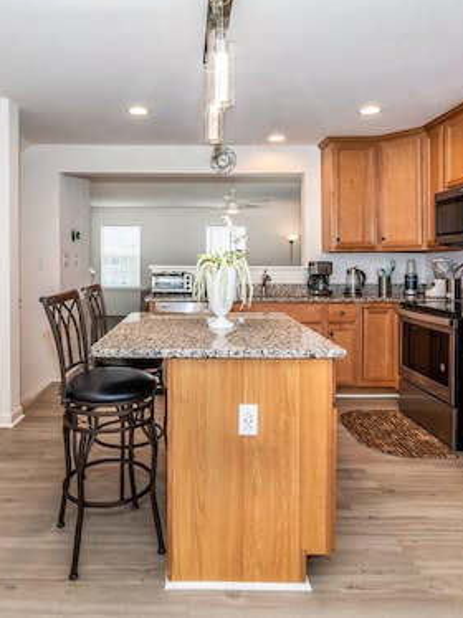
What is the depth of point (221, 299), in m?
2.049
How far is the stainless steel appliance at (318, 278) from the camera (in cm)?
443.4
